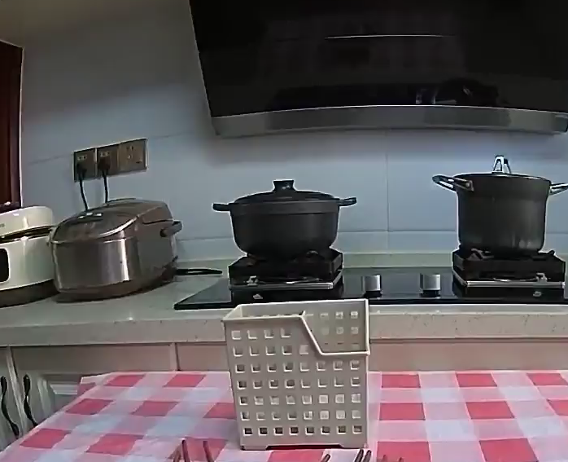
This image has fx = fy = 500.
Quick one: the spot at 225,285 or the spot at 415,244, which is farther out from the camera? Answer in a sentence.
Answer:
That's the spot at 415,244.
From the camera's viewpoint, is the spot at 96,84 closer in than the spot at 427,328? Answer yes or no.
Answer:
No.
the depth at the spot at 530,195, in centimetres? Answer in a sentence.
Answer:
The spot at 530,195 sits about 90.7 centimeters away.
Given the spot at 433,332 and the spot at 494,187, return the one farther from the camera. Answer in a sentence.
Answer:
The spot at 494,187 is the farther one.
